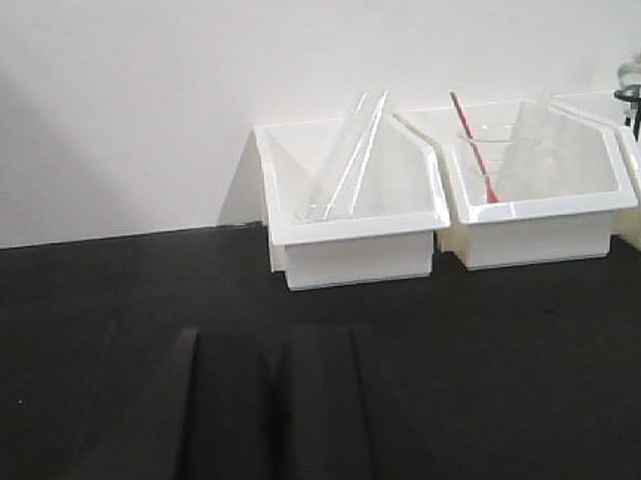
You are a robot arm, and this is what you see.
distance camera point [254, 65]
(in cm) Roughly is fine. Its depth is about 80cm.
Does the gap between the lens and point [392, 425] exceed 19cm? No.
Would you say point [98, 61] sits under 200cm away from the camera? Yes.
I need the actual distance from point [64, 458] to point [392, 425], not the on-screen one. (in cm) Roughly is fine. About 42cm apart.
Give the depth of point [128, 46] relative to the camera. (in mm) Estimated at 773mm.
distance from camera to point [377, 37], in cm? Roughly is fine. Its depth is about 81cm.
